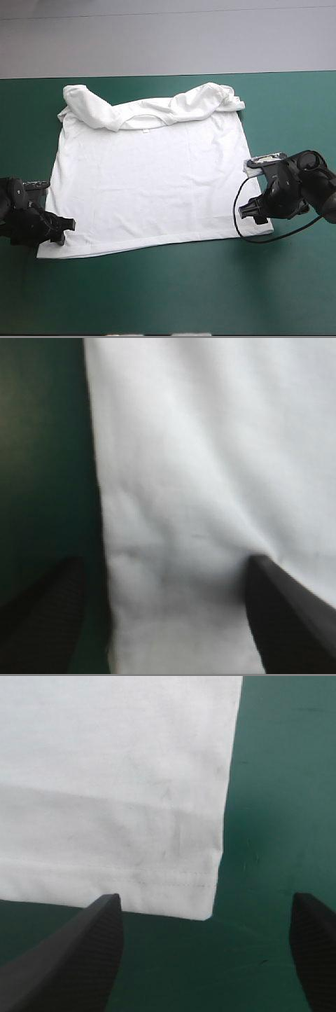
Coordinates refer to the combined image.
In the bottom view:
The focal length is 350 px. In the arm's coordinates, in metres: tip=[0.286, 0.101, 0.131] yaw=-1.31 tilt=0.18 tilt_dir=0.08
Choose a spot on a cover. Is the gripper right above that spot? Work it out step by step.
Cover: pixel (117, 801)
Where the gripper would land: (199, 872)
Offset right in the picture ≈ -0.039 m
Offset up in the picture ≈ 0.035 m
Picture right, in the arm's axes = (cos(yaw), sin(yaw)) = (cos(-1.31), sin(-1.31)) = (0.258, -0.966)
Picture up, in the arm's axes = (-sin(yaw), cos(yaw)) = (0.966, 0.258)
Move = offset right × picture right + offset up × picture up = -0.039 × (0.258, -0.966) + 0.035 × (0.966, 0.258) = (0.024, 0.047) m
New position = tip + move = (0.286, 0.101) + (0.024, 0.047) = (0.310, 0.148) m
Distance to move = √(0.024² + 0.047²) = 0.053 m
Lined up (within 0.02 m)? 0.053 ≥ 0.02, so no
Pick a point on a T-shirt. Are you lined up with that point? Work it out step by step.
T-shirt: pixel (103, 780)
Where the gripper would land: (199, 872)
Offset right in the picture ≈ -0.045 m
Offset up in the picture ≈ 0.045 m
Picture right, in the arm's axes = (cos(yaw), sin(yaw)) = (cos(-1.31), sin(-1.31)) = (0.258, -0.966)
Picture up, in the arm's axes = (-sin(yaw), cos(yaw)) = (0.966, 0.258)
Move = offset right × picture right + offset up × picture up = -0.045 × (0.258, -0.966) + 0.045 × (0.966, 0.258) = (0.032, 0.055) m
New position = tip + move = (0.286, 0.101) + (0.032, 0.055) = (0.318, 0.156) m
Distance to move = √(0.032² + 0.055²) = 0.064 m
Lined up (within 0.02 m)? 0.064 ≥ 0.02, so no
